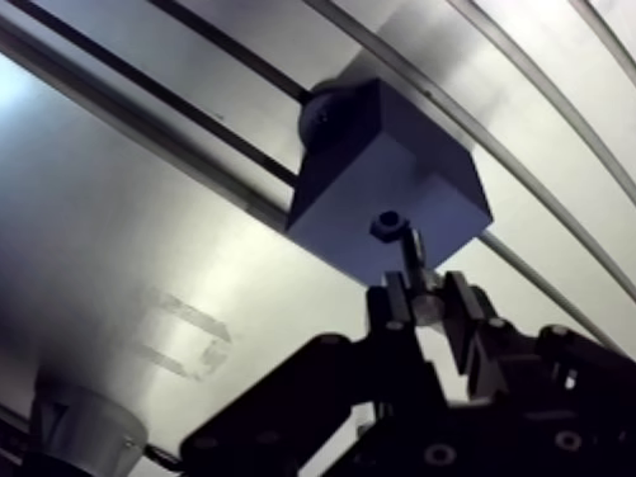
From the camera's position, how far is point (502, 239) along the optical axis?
12.56 inches

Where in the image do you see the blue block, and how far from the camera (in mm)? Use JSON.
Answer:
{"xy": [373, 152], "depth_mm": 211}

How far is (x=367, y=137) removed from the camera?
8.51 inches

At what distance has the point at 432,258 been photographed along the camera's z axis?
0.245 meters

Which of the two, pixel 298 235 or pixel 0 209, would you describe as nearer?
pixel 298 235

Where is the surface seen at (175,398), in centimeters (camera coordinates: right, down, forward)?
(-14.6, 16.3, 46.4)

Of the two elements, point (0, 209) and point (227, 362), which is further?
point (227, 362)

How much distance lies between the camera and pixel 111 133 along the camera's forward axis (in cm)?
28.0

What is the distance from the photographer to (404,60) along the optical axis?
25.5cm

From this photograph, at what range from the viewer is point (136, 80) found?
27.2 cm

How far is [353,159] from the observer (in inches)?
8.57

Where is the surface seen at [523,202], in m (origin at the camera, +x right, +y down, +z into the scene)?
(0.135, -0.024, 0.300)

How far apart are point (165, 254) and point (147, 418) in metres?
0.260

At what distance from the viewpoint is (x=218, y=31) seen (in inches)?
10.09

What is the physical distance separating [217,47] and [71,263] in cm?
21.6

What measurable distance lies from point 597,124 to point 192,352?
36.2 cm

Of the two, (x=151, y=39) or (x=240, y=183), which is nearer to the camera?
(x=151, y=39)

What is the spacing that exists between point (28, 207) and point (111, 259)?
7.9cm

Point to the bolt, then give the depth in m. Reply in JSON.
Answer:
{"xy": [414, 260], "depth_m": 0.186}
